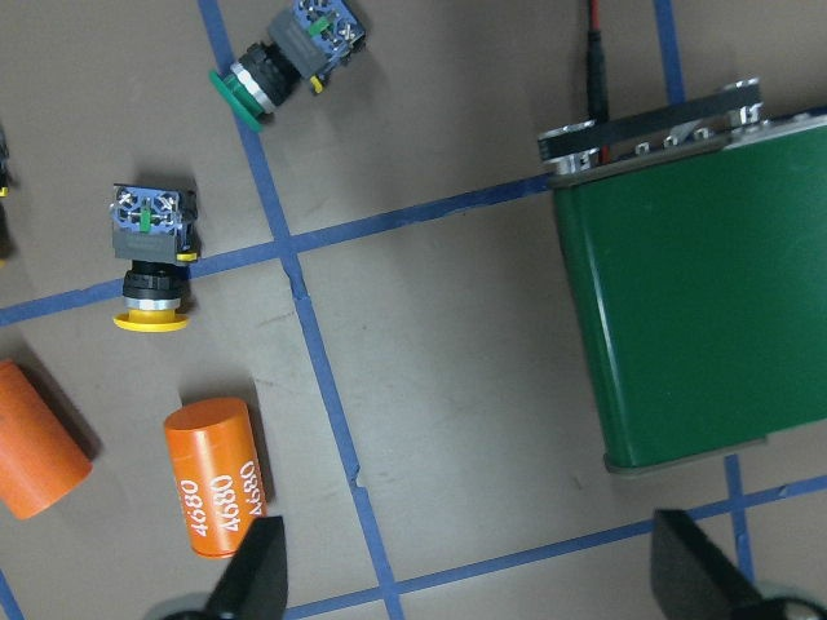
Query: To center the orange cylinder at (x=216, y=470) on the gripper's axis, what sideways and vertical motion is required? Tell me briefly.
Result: Shift 125 mm to the left and 50 mm down.
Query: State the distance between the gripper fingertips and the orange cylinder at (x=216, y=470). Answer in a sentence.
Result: The distance from the fingertips to the orange cylinder at (x=216, y=470) is 214 mm.
